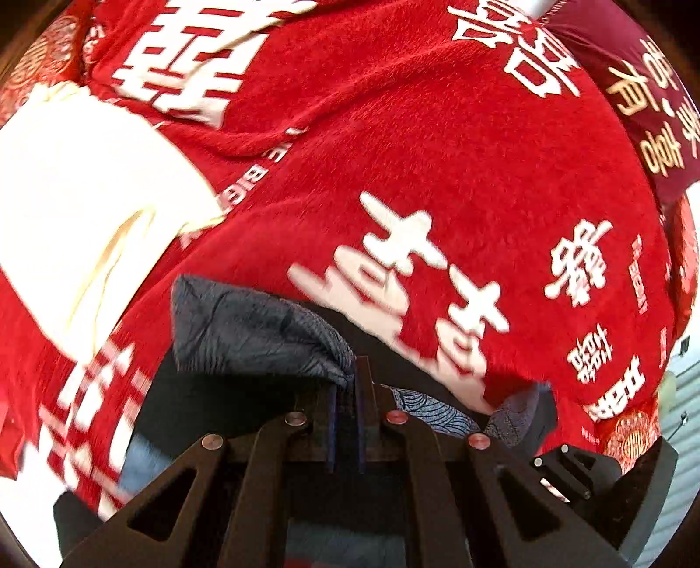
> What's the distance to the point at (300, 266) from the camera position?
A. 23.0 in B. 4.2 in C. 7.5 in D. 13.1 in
D
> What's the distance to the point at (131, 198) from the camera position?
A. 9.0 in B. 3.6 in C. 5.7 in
A
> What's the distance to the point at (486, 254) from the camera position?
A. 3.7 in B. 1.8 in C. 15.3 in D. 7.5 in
C
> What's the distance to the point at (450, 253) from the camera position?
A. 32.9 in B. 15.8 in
B
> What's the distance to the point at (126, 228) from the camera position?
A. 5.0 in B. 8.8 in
B
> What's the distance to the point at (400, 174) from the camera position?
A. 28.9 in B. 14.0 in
B
